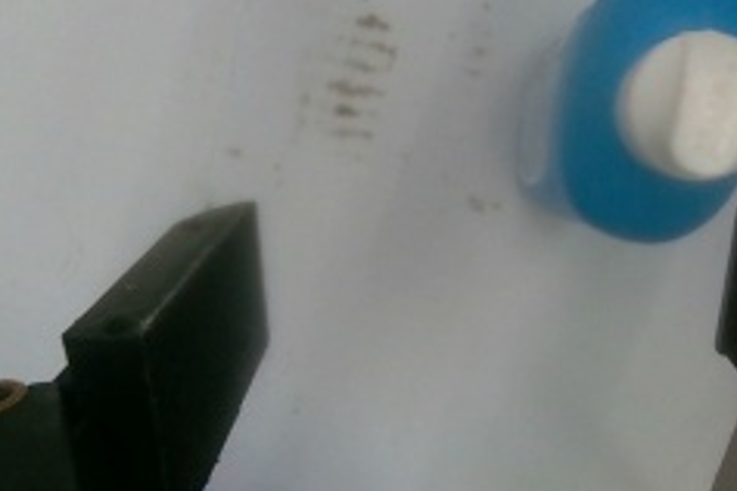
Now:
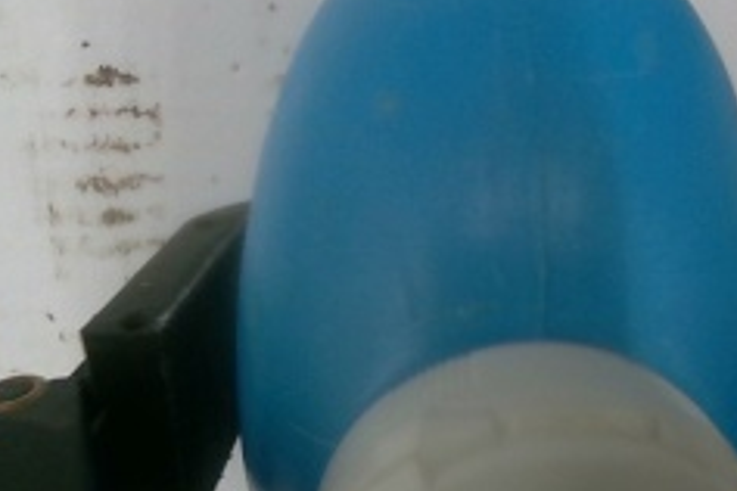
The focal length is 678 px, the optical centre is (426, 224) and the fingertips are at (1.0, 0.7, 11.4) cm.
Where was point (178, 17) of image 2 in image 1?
out of view
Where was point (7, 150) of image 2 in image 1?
[291, 52]
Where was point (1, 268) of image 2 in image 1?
[256, 127]
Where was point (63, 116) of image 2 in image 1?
[335, 39]
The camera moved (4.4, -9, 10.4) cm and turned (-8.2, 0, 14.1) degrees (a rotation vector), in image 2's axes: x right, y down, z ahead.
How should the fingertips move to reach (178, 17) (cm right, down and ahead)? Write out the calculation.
In image 1: out of view, so can't triangulate
Depth by eye ≈ 20.8 cm
Right of the camera = (x − centre x) × depth ÷ focal length = (178 − 426) × 20.8 ÷ 678 = -7.6 cm
Down from the camera = (y − centre y) × depth ÷ focal length = (17 − 224) × 20.8 ÷ 678 = -6.4 cm
Offset = (right, down, depth) − fingertips = (-7.6, -6.4, 20.8) − (1.0, 0.7, 11.4) = (-8.6, -7.1, 9.4) cm
Between the fingers? no
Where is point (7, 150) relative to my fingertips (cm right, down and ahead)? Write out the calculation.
In image 1: (291, 52)
Lens distortion: small
Without the rotation = (291, 52) rotated by (8.2, 0, -14.1) degrees = (233, -14)
Parallax in x = 233 − 7 = 226 px
Pixels from centre = 233 − 426 = -193 px
Depth = (focal length × move right − pixels from centre × move ahead) ÷ parallax = (678 × 4.4 − (-193) × 10.4) ÷ 226 = (2983.2 − (-2007.2)) ÷ 226 = 4990.4 ÷ 226 = 22.1 cm
Right of the camera = (x − centre x) × depth ÷ focal length = (7 − 426) × 22.1 ÷ 678 = -13.7 cm
Down from the camera = (y − centre y) × depth ÷ focal length = (150 − 224) × 22.1 ÷ 678 = -2.4 cm
Offset = (right, down, depth) − fingertips = (-13.7, -2.4, 22.1) − (1.0, 0.7, 11.4) = (-14.7, -3.1, 10.7) cm
Between the fingers? no
